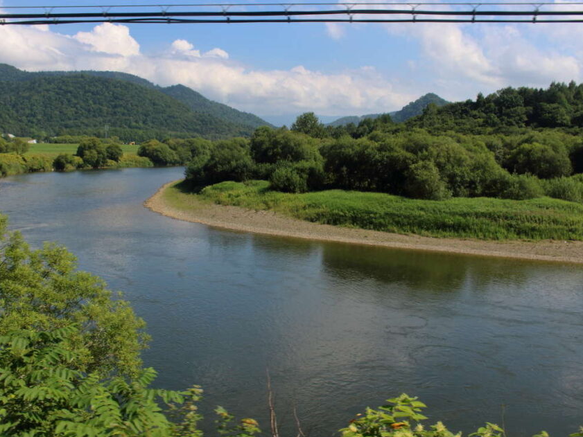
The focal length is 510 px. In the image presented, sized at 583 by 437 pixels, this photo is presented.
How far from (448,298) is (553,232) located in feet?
44.5

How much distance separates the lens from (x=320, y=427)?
10.4m

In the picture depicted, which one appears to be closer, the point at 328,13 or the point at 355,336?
the point at 328,13

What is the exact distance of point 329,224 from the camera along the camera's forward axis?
33.4 meters

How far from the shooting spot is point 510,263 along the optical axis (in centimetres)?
2563

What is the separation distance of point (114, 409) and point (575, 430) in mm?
10278

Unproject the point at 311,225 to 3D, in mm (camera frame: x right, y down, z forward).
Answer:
(1309, 449, 33422)

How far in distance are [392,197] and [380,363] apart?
22.1m

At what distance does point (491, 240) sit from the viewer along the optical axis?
96.4 ft

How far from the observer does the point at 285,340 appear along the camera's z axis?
1479cm

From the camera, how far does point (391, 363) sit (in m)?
13.4

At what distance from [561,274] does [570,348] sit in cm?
994

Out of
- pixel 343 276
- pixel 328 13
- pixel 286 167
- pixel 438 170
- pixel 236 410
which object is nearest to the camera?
pixel 328 13

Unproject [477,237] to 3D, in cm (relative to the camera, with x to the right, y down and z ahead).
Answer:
(1079, 112, 2983)

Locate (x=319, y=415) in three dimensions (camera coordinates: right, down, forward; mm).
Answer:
(586, 4170, 10883)

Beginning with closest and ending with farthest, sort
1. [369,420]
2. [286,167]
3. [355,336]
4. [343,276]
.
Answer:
[369,420] → [355,336] → [343,276] → [286,167]

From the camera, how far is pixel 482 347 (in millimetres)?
14595

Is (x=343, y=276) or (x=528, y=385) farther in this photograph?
(x=343, y=276)

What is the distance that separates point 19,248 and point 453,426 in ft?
31.0

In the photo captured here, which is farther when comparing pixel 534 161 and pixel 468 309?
pixel 534 161

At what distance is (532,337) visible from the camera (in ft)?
50.4

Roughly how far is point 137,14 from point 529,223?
27987 mm

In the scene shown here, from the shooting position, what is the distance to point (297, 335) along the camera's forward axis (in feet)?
49.8
